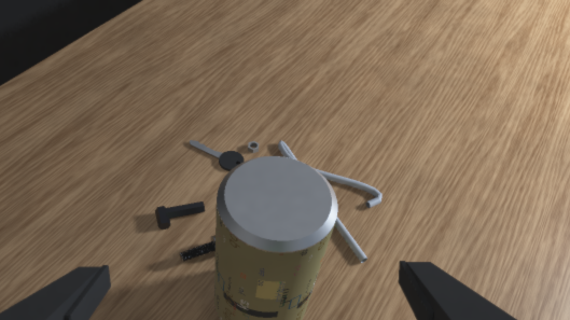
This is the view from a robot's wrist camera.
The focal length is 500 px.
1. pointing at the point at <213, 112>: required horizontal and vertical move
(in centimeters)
5.3 left, 1.0 up
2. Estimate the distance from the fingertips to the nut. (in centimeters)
28.6
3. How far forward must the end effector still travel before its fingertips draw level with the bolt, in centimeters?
18.6
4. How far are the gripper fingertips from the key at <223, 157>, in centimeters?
27.9
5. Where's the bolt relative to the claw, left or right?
left
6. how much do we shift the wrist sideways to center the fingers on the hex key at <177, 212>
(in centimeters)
7.0 left
